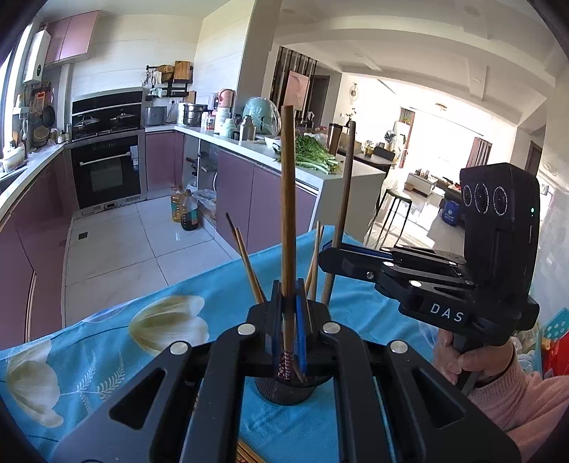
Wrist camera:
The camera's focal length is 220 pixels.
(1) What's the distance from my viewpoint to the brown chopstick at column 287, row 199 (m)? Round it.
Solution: Depth: 0.10 meters.
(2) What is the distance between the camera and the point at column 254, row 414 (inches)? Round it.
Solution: Close to 8 inches.
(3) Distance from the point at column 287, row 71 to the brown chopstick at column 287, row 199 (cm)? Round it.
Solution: Best guess: 398 centimeters.
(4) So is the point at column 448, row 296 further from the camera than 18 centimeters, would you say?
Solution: No
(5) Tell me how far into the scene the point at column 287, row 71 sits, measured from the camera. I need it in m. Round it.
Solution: Close to 3.03 meters.
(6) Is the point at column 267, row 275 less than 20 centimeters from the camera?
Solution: No
